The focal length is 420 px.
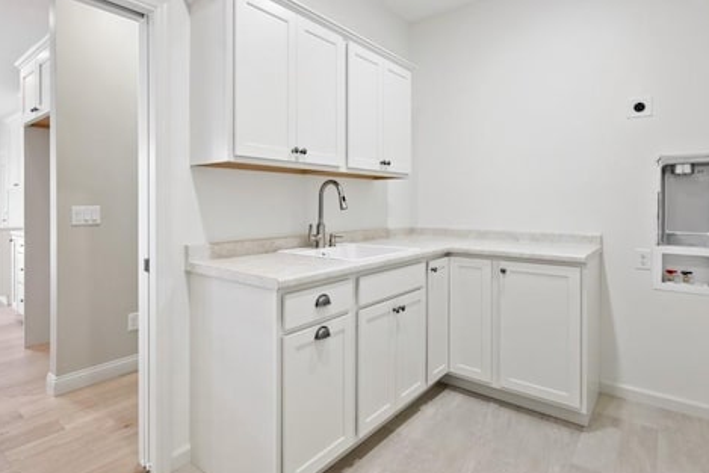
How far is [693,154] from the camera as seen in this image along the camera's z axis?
242 centimetres

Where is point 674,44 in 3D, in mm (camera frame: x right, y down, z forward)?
(1863, -1129, 2439)

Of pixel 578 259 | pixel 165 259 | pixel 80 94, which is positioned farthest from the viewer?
pixel 80 94

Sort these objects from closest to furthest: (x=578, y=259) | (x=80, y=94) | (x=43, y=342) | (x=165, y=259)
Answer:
(x=165, y=259), (x=578, y=259), (x=80, y=94), (x=43, y=342)

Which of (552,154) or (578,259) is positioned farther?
(552,154)

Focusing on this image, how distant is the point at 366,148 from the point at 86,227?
1.93 m

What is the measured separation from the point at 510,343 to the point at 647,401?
94 cm

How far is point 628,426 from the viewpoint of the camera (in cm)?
242

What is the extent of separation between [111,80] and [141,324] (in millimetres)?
1871

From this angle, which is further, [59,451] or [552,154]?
[552,154]

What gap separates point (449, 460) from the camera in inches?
81.3

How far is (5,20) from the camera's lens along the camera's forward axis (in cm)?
319

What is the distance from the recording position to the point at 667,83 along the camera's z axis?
8.11 ft

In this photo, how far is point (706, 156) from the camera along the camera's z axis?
240 cm

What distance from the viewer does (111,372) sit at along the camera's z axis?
9.43 ft

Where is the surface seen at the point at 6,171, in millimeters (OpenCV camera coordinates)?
(-5738, -1084, 6557)

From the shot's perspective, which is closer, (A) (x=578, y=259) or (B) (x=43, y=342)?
(A) (x=578, y=259)

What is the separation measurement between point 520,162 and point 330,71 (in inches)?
62.3

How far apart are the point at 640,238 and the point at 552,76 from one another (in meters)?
1.18

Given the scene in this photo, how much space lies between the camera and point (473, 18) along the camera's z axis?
10.2 ft

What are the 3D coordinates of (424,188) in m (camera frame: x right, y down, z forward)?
(0.58, -0.42, 3.51)

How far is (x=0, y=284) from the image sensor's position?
4.67 m

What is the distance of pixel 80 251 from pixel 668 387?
372 cm
